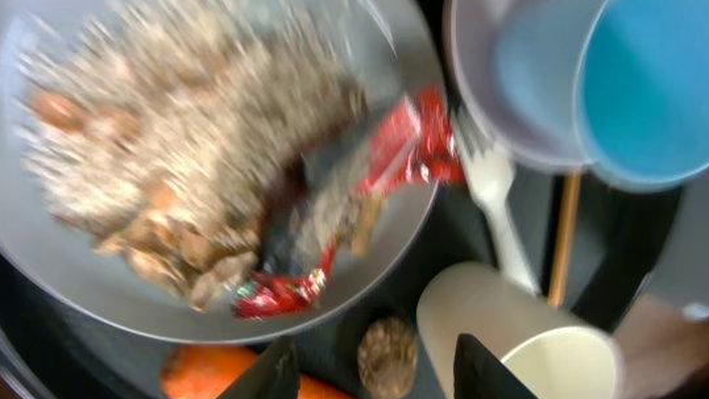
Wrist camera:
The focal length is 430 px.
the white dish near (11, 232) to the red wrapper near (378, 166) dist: 14.2 centimetres.
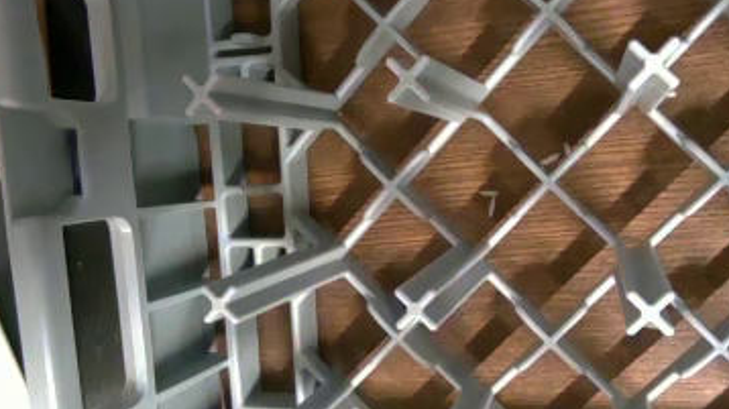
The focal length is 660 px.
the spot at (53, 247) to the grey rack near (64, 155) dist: 2.7 centimetres.
